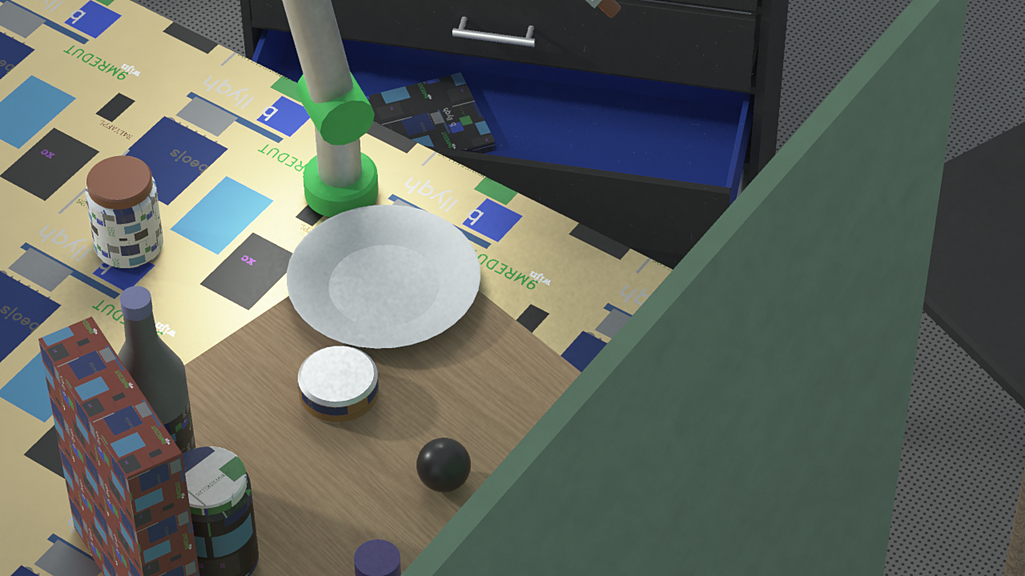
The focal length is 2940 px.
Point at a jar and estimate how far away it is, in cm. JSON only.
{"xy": [221, 512], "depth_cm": 288.2}
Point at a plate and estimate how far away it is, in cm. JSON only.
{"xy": [383, 276], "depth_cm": 325.5}
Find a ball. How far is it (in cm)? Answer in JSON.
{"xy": [444, 465], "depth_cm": 301.6}
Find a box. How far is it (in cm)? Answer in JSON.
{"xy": [117, 460], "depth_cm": 270.8}
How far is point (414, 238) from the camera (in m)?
3.287
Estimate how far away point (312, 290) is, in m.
3.233
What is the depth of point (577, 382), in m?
2.377
